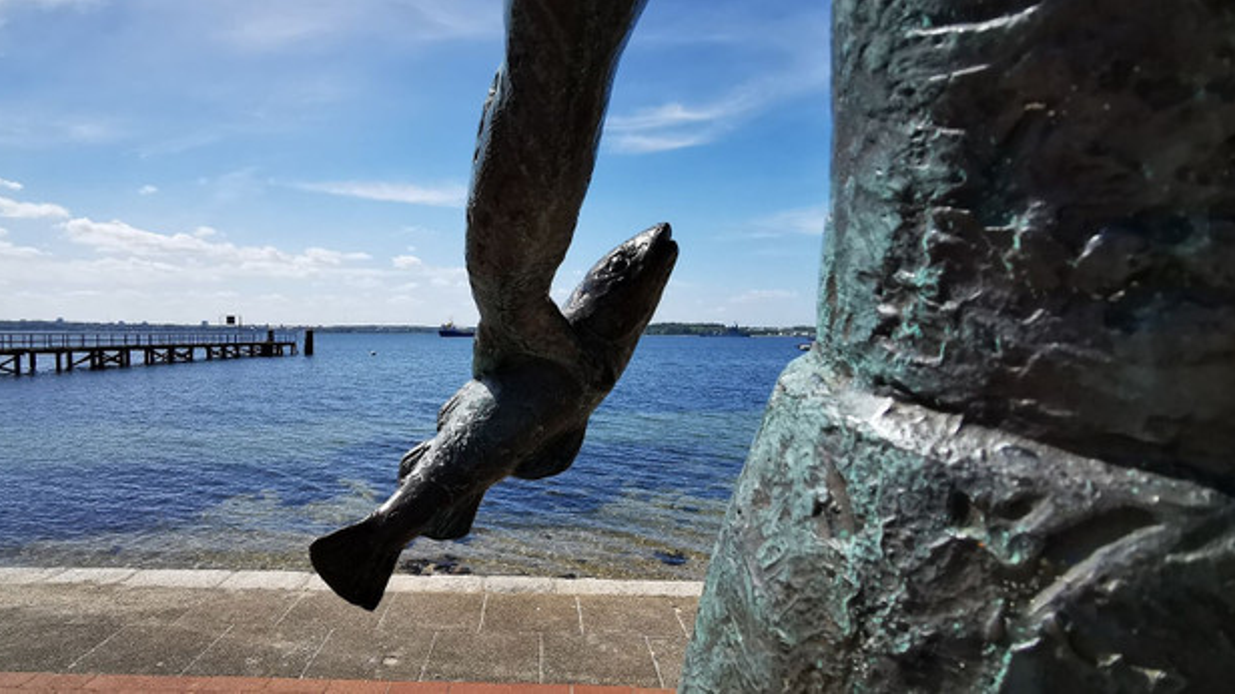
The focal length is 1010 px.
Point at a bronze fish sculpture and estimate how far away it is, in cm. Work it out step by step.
Location: (508, 422)
Edges: (335, 590), (676, 249)
Size in pixels = √((676 - 335)² + (590 - 249)²) = 482 px
Physical size ≈ 38.0 cm
Depth = focal length × physical size / size in pixels = 1010 × 38.0 / 482 = 79.6 cm
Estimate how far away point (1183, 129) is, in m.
0.438
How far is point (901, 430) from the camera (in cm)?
49.6
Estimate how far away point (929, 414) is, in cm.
49.1
